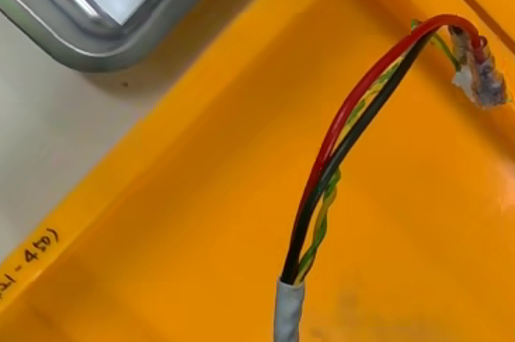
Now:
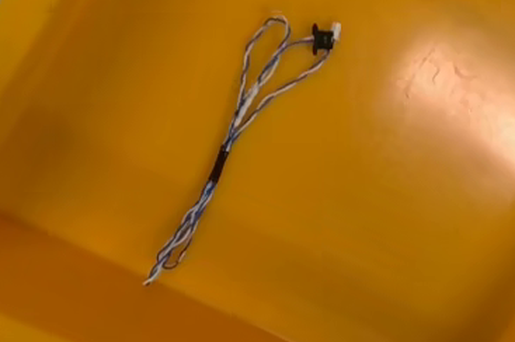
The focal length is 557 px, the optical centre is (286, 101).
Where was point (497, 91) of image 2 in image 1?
out of view
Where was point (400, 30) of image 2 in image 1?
out of view
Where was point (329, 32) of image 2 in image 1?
out of view
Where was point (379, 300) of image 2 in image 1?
out of view
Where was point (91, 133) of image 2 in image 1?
out of view
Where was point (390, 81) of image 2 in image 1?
out of view
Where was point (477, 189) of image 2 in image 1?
out of view
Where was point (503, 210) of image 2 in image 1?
out of view
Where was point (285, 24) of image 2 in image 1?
out of view
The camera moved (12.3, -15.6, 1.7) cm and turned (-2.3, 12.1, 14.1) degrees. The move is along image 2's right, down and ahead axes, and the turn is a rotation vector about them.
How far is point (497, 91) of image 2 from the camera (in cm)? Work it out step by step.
Match in image 1: out of view, so can't triangulate
Depth ~ 30.0 cm
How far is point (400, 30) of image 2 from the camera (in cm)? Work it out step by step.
Match in image 1: out of view, so can't triangulate
Depth ~ 28.1 cm
